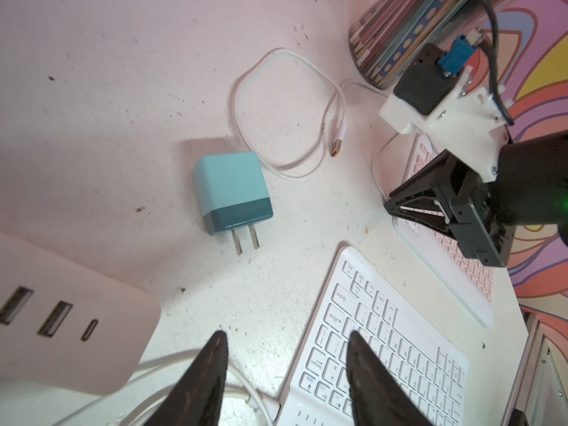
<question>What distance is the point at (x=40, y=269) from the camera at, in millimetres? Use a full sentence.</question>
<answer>Measured from the camera, the point at (x=40, y=269) is 97 mm away.</answer>
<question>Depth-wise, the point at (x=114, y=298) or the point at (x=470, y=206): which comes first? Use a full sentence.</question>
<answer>From the camera's viewpoint, the closer of the point at (x=114, y=298) and the point at (x=470, y=206) is the point at (x=114, y=298).</answer>
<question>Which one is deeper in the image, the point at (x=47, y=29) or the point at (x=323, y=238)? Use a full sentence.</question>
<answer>Of the point at (x=323, y=238) and the point at (x=47, y=29), the one with the larger depth is the point at (x=323, y=238).</answer>
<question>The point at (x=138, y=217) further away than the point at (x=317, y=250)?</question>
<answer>No</answer>
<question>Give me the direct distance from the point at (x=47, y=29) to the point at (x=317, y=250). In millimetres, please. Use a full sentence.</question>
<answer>Between the point at (x=47, y=29) and the point at (x=317, y=250), the distance is 218 mm.</answer>
